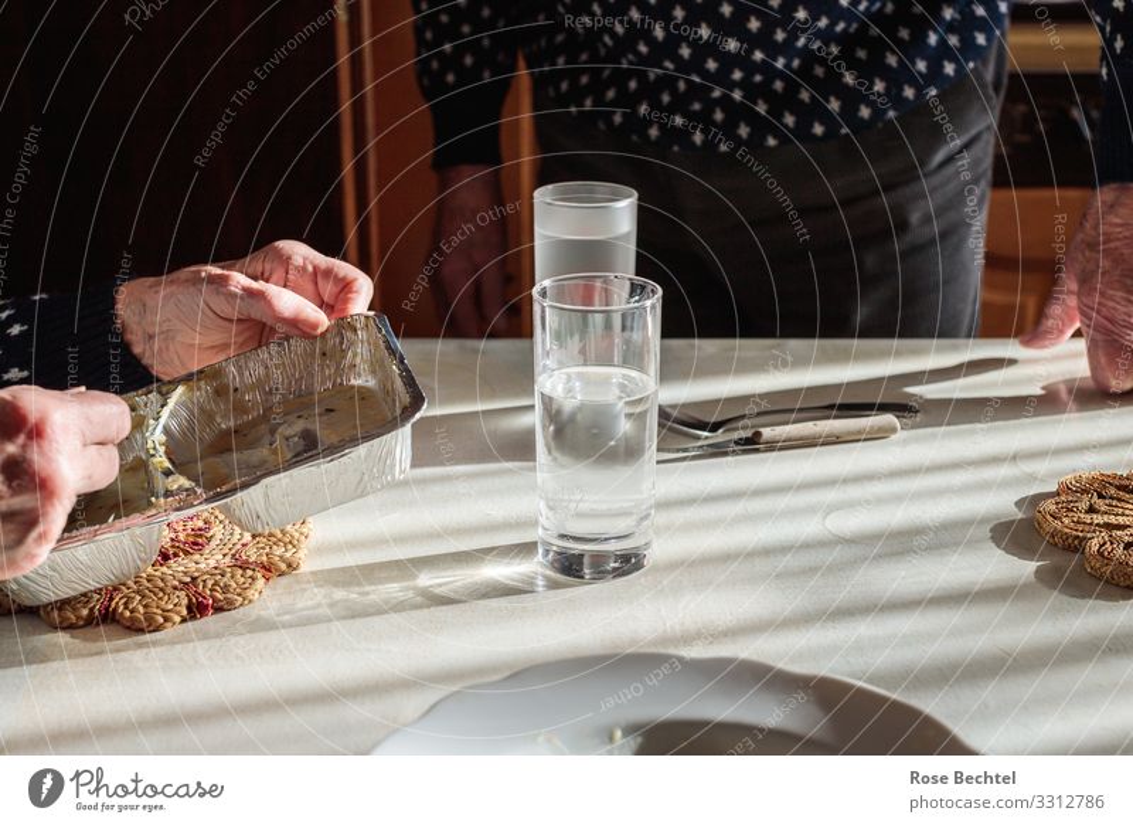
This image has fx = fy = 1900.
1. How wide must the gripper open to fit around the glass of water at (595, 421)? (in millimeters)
About 53 mm, judging by the image.
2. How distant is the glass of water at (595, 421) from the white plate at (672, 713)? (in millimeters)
Roughly 138 mm in a straight line.
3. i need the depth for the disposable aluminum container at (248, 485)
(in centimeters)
Somewhere near 80.0 cm.
